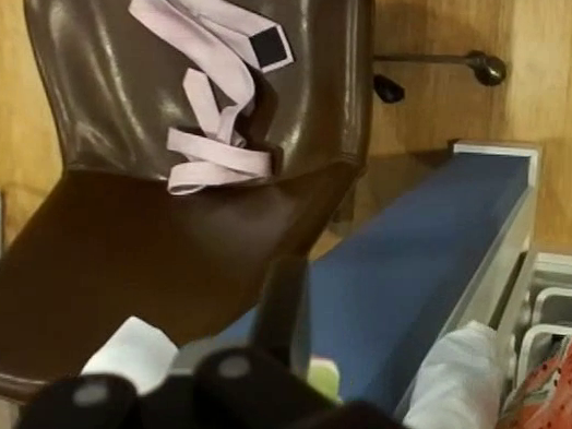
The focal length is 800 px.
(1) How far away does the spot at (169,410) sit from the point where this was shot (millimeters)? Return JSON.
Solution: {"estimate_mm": 118}
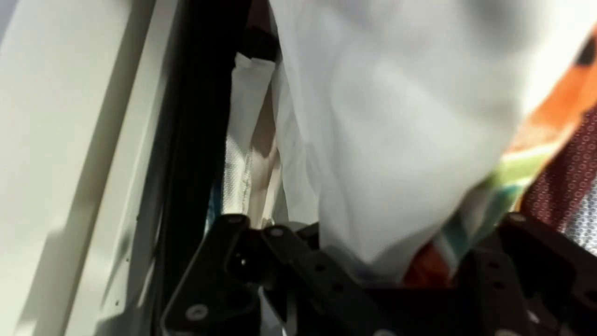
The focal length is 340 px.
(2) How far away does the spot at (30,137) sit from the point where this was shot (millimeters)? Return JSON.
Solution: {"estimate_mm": 183}
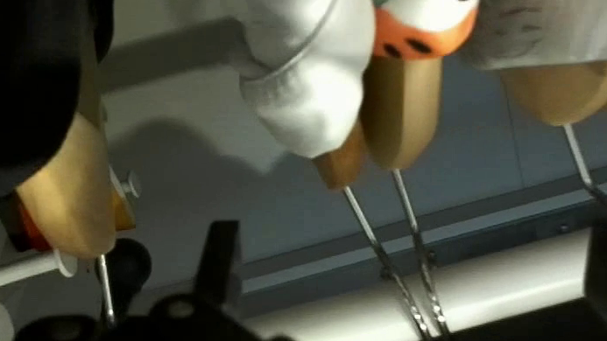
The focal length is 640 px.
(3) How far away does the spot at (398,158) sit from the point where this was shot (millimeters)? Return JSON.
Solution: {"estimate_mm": 200}
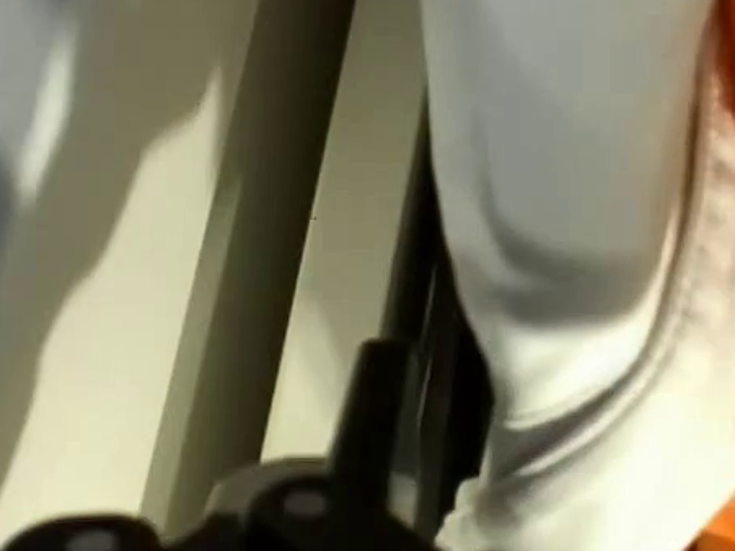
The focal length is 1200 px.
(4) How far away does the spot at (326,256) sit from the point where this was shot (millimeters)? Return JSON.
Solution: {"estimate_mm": 233}
